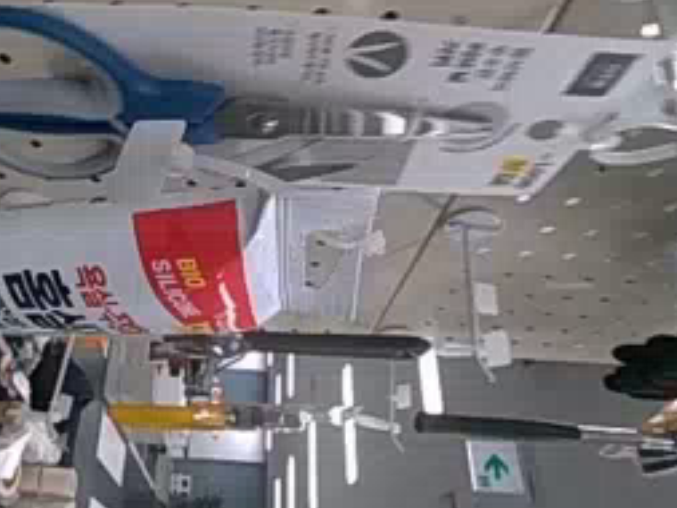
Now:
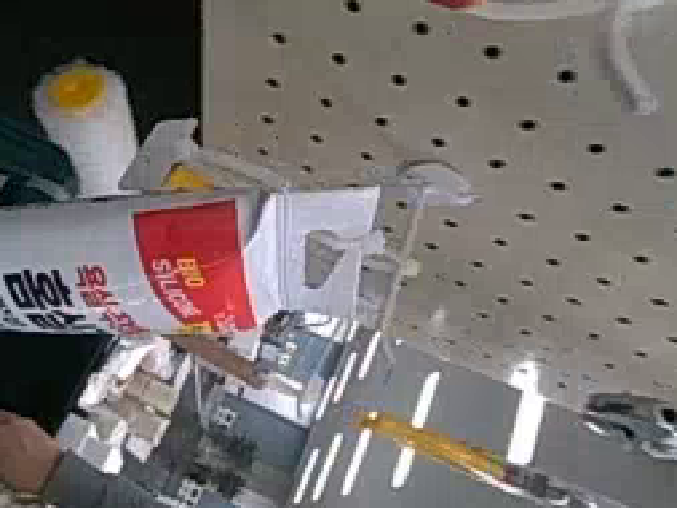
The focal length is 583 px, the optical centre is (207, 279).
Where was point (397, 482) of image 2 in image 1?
[351, 479]
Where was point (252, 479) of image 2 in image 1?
out of view
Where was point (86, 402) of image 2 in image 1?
out of view
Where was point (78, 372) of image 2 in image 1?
out of view
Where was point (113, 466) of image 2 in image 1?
out of view
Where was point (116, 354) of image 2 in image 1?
out of view
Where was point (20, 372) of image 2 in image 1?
out of view
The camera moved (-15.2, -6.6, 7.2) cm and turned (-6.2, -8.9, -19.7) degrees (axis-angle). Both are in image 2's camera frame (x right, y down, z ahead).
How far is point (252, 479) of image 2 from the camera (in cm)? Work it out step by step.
Same point in image 1: out of view, so can't triangulate
Depth ~ 495.7 cm
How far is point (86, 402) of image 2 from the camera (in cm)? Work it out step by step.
Same point in image 1: out of view, so can't triangulate
Depth ~ 131.4 cm
